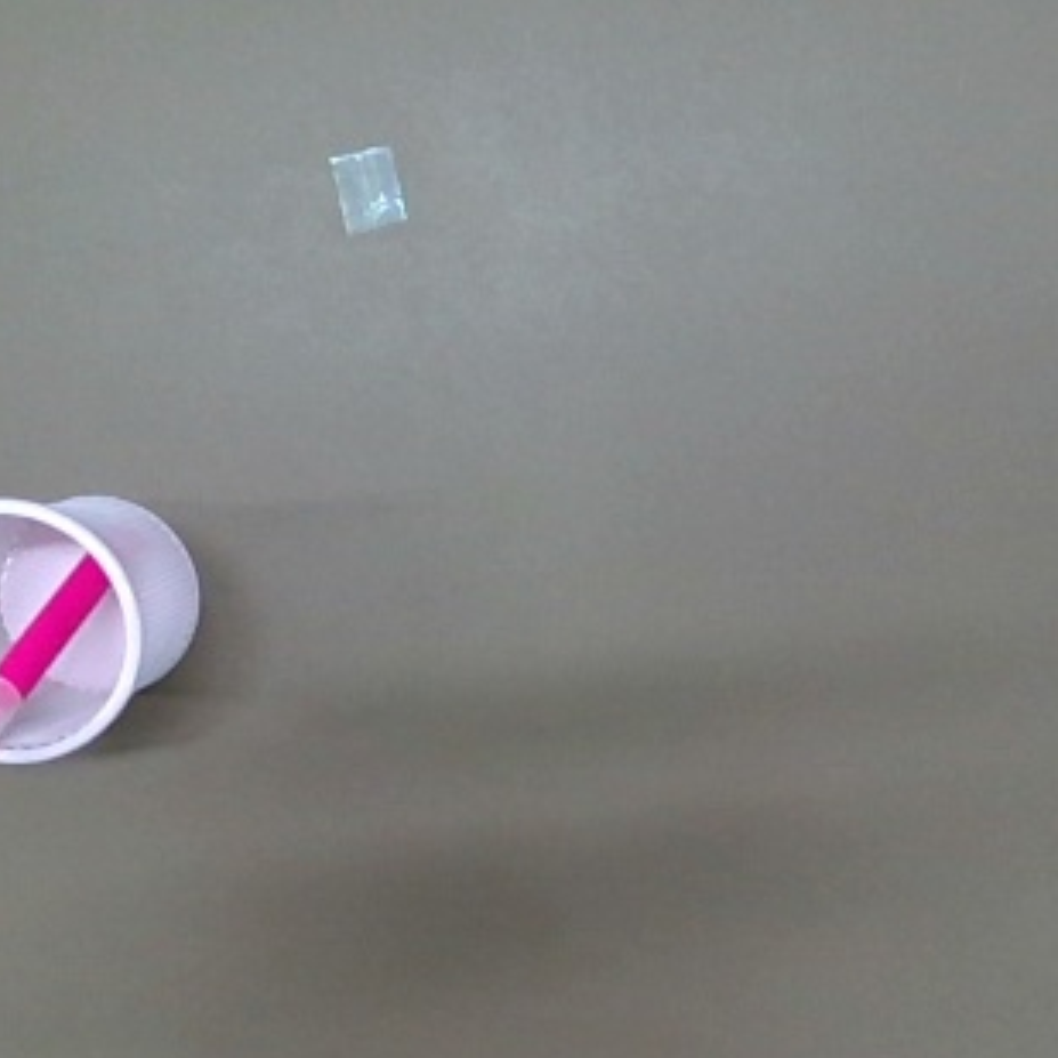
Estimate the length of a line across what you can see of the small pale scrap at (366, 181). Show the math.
Actual size: about 3.1 cm
Opposite edges: (359, 152), (379, 232)
Apparent size = sqrt((379 - 359)^2 + (232 - 152)^2) = 82 px
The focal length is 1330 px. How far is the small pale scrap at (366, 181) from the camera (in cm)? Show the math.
Depth = focal length * actual size / apparent size = 1330 * 3.1 / 82 = 50.3 cm
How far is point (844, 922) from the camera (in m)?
0.565
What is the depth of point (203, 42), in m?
0.508
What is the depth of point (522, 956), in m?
0.567
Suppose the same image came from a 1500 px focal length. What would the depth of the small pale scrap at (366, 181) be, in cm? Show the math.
Depth = focal length * actual size / apparent size = 1500 * 3.1 / 82 = 56.7 cm
